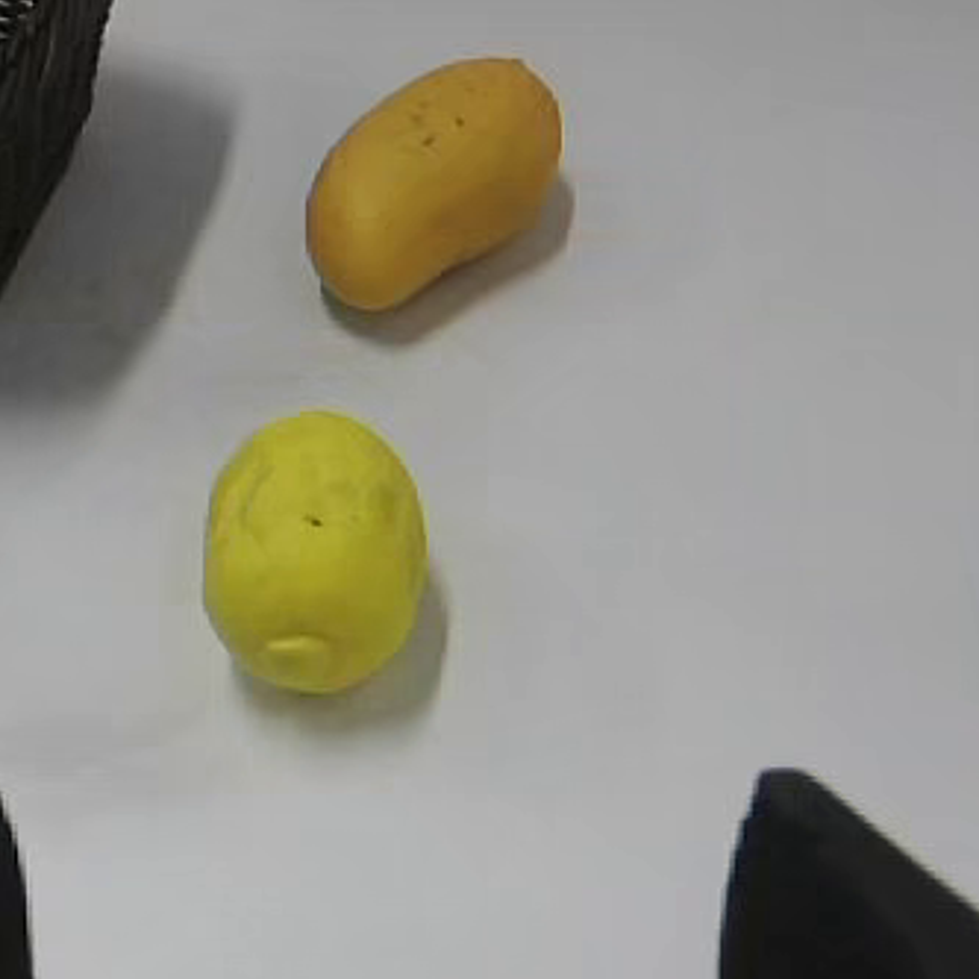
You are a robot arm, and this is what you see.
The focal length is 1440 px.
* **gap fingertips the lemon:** 0.228m
